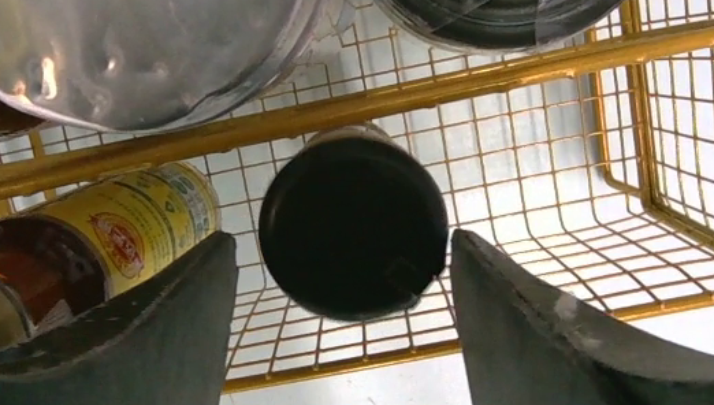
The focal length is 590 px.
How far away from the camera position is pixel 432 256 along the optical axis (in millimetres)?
123

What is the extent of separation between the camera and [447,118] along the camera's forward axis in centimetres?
26.1

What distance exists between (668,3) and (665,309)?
130 millimetres

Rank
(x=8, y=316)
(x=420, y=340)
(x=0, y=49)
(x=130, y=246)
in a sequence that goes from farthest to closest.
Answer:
(x=420, y=340)
(x=130, y=246)
(x=8, y=316)
(x=0, y=49)

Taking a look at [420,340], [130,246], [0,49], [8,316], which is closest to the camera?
[0,49]

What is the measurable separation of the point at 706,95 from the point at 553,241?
3.58 inches

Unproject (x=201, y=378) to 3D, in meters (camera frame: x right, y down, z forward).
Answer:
(-0.030, 0.033, 0.113)

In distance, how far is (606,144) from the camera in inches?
10.35

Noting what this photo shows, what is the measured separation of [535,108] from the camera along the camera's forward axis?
258mm

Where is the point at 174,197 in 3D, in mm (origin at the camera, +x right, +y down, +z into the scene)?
(-60, -2, 191)

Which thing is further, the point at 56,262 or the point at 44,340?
the point at 56,262

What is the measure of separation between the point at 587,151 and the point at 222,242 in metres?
0.191

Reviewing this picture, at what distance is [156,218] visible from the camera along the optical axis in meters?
0.171

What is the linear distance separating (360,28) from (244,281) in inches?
5.05

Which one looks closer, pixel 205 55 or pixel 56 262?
pixel 205 55

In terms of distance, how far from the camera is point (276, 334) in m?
0.284

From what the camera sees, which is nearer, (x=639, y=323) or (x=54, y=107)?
(x=54, y=107)

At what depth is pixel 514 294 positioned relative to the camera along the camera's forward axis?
0.102 meters

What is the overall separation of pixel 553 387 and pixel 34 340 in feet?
0.236

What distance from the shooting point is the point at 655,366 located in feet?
0.223

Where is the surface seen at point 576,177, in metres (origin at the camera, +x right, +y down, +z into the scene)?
(0.100, -0.012, 0.270)

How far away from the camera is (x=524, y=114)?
10.29 inches
